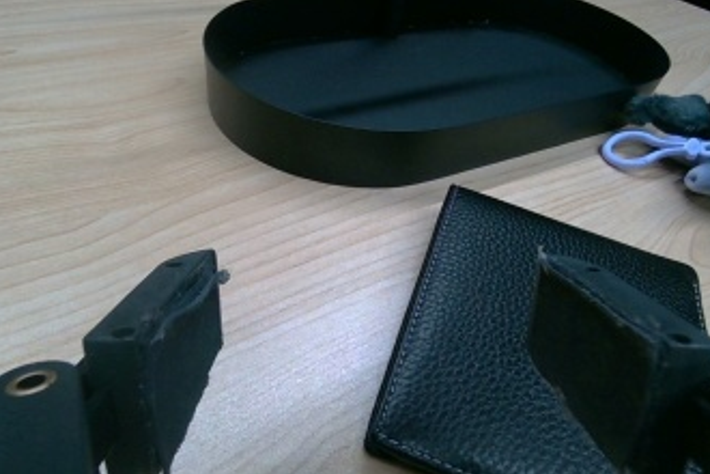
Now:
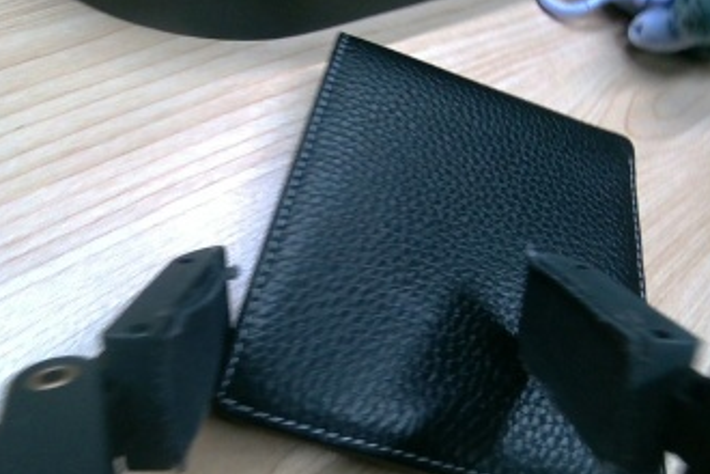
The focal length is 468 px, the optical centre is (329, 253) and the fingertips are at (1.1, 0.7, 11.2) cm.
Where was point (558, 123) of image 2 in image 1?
[627, 253]
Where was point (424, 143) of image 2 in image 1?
[519, 263]
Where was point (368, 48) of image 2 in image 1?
[473, 195]
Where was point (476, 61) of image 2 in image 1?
[554, 203]
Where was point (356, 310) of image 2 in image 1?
[474, 380]
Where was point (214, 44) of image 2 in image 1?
[353, 190]
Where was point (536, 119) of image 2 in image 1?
[608, 249]
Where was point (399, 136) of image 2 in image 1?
[499, 258]
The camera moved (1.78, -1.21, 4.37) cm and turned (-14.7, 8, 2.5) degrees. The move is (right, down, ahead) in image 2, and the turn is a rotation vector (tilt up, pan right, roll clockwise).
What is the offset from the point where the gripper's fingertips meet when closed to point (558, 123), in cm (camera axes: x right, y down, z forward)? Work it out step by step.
Match in image 1: (627, 253)
Lens distortion: small, but the parallax is too slight for a reliable depth
Depth: about 14.2 cm
Right of the camera = (x - centre x) * depth / focal length = (558 - 329) * 14.2 / 468 = 6.9 cm
Down from the camera = (y - centre y) * depth / focal length = (123 - 253) * 14.2 / 468 = -3.9 cm
From the fingertips = (right, down, depth) - fingertips = (6.9, -3.9, 14.2) - (1.1, 0.7, 11.2) = (5.8, -4.6, 3.0) cm
Between the fingers? no
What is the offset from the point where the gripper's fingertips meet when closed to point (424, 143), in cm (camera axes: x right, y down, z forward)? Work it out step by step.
Match in image 1: (519, 263)
Lens distortion: small
Without the rotation = (519, 263) rotated by (14.7, -8, -2.5) degrees = (448, 136)
Disparity in x = 448 - 424 = 24 px
Pixels from centre = 448 - 329 = 119 px
Depth = (focal length * move right - pixels from centre * move ahead) / disparity = (468 * 1.78 - 119 * 4.37) / 24 = (833.04 - 520.03) / 24 = 313.01 / 24 = 13.0 cm
Right of the camera = (x - centre x) * depth / focal length = (424 - 329) * 13.0 / 468 = 2.6 cm
Down from the camera = (y - centre y) * depth / focal length = (143 - 253) * 13.0 / 468 = -3.1 cm
From the fingertips = (right, down, depth) - fingertips = (2.6, -3.1, 13.0) - (1.1, 0.7, 11.2) = (1.5, -3.8, 1.8) cm
Between the fingers? no
